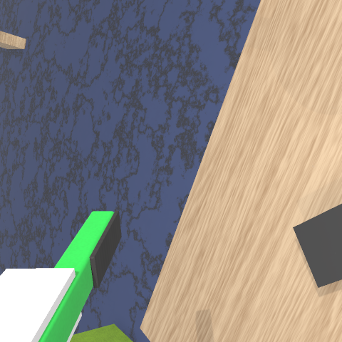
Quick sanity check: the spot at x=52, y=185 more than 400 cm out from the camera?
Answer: no
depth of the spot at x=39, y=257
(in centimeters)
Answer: approx. 256.4 cm
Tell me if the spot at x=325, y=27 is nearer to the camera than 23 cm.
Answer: no
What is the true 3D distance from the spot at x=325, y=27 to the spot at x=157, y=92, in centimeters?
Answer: approx. 146.1 cm
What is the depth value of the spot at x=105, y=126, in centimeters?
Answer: approx. 206.2 cm
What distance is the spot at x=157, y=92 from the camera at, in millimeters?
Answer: approx. 1743 mm
